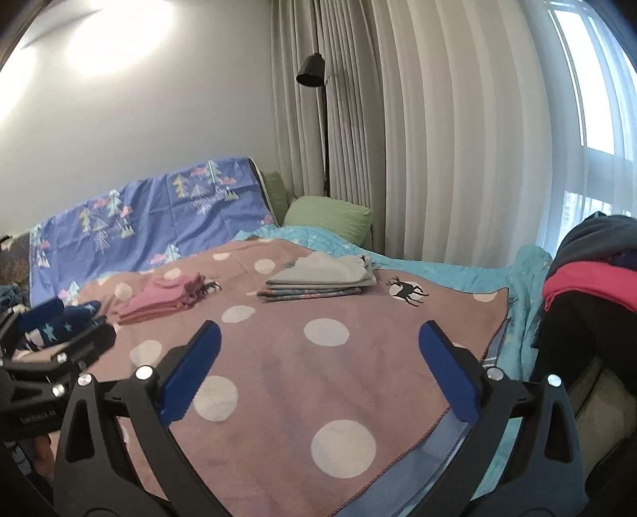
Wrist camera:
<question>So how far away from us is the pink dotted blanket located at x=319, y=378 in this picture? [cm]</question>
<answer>28.2 cm</answer>
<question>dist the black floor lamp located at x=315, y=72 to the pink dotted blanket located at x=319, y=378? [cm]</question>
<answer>105.4 cm</answer>
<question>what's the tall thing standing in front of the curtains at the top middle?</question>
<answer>a black floor lamp</answer>
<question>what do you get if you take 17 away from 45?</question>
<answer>28</answer>
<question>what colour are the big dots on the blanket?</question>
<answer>white or cream</answer>
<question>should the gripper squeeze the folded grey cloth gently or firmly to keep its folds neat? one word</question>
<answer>gently</answer>
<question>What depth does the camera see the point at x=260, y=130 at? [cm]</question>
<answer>147.3 cm</answer>
